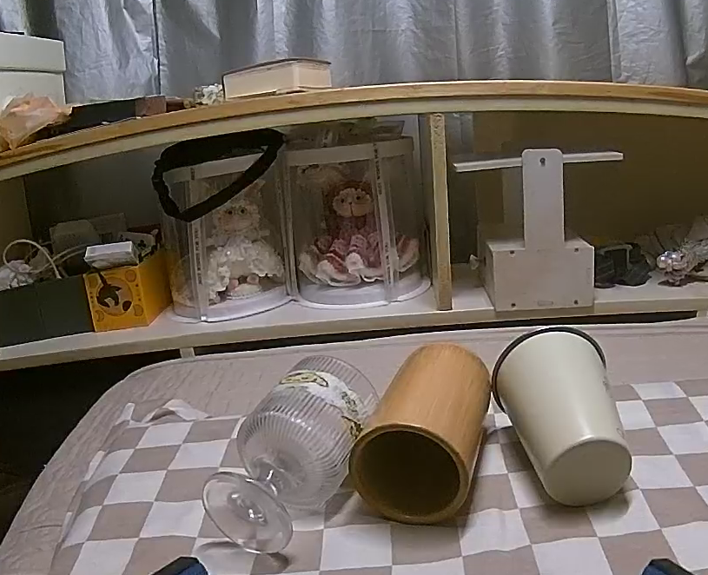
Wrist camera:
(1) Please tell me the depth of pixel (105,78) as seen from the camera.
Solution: 103.8 centimetres
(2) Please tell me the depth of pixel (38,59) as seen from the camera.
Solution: 88.7 centimetres
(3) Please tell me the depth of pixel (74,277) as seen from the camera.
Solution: 87.6 centimetres
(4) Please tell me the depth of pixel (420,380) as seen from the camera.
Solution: 40.0 centimetres
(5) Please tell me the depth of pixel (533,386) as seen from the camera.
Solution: 39.6 centimetres
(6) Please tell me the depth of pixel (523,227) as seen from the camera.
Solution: 80.5 centimetres
